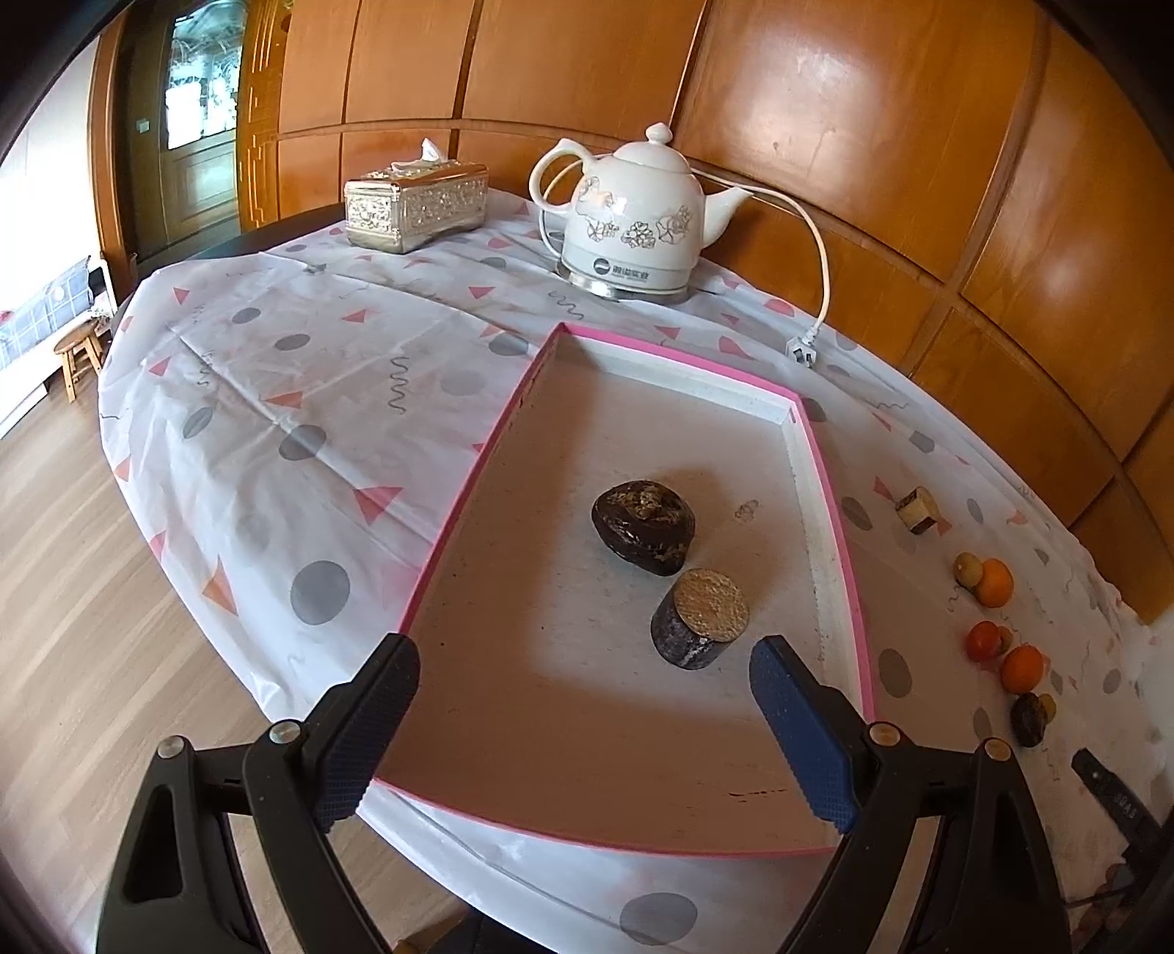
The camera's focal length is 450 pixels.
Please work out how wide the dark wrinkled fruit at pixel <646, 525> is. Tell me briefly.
That'd be about 4.6 centimetres.

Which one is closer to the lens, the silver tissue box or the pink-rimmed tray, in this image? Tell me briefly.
The pink-rimmed tray is nearer.

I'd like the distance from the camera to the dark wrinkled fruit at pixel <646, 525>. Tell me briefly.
Around 19.3 centimetres.

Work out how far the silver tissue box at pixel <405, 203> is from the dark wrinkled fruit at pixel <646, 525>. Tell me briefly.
About 46.9 centimetres.

